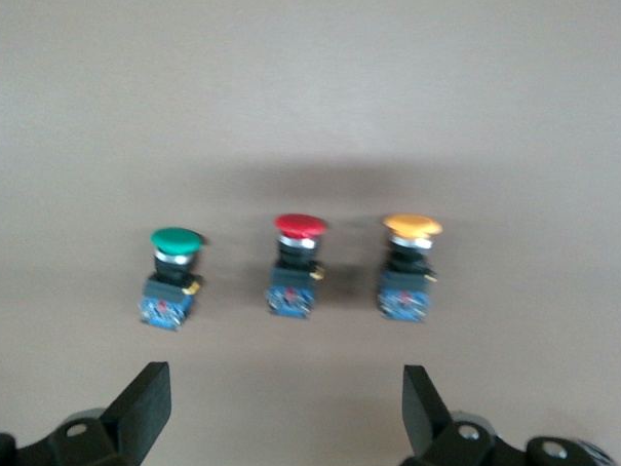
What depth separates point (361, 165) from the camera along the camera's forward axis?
1.025ft

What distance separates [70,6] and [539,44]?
349mm

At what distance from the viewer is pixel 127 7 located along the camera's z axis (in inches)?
11.63

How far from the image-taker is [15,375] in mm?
382

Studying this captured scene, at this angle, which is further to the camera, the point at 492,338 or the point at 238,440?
the point at 238,440

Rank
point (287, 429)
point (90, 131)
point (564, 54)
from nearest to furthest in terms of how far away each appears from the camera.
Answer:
point (564, 54)
point (90, 131)
point (287, 429)

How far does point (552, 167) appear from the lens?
0.303 m

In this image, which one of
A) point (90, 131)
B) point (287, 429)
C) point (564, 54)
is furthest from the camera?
point (287, 429)

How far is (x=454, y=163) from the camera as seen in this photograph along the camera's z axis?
0.307 metres

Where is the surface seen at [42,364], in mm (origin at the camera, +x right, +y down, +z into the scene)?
(-253, 125, 377)

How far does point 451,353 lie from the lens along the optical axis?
34.6 cm

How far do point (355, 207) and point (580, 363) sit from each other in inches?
9.51

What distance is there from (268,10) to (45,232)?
0.860ft

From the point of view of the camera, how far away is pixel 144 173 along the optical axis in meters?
0.326

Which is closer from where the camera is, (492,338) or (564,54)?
(564,54)

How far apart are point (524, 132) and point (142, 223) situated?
0.315 m

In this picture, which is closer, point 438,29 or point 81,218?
point 438,29

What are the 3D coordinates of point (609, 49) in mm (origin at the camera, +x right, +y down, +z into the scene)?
(216, -132, 280)

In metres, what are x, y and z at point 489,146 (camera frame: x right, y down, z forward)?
(0.138, -0.067, 0.302)

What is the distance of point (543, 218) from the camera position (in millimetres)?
313

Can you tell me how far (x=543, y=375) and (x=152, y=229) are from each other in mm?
363

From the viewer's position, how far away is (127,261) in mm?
346
